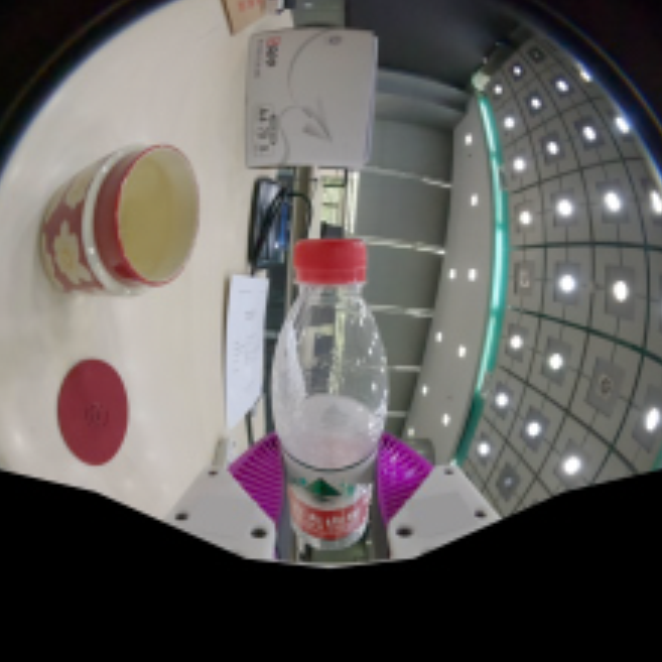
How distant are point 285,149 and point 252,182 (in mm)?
113

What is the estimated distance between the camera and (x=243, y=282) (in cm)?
46.8

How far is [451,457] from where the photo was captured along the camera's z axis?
356.4 centimetres

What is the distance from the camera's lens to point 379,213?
4502 millimetres

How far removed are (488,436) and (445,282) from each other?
9.714ft

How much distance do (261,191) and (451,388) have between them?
4329mm

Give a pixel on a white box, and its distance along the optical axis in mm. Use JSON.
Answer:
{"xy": [303, 104], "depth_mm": 313}

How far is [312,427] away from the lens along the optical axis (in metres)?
0.096

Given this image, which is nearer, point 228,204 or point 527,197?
point 228,204

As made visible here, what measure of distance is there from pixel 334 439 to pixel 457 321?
14.673 feet

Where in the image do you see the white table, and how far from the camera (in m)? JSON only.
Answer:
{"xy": [113, 324], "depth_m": 0.165}

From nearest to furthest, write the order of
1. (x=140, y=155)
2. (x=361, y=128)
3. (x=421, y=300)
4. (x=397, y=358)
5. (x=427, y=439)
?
(x=140, y=155) → (x=361, y=128) → (x=427, y=439) → (x=421, y=300) → (x=397, y=358)

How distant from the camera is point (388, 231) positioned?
4.629 m

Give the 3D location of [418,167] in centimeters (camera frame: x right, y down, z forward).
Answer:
(164.8, -306.2, 406.7)

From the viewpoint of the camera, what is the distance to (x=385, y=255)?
15.807ft

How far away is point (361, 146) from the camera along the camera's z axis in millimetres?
369

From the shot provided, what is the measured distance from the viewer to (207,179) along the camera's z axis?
284 millimetres

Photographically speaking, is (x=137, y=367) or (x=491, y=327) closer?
(x=137, y=367)

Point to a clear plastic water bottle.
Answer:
(327,385)

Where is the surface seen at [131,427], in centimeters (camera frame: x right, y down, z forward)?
(-19.2, 9.4, 18.5)
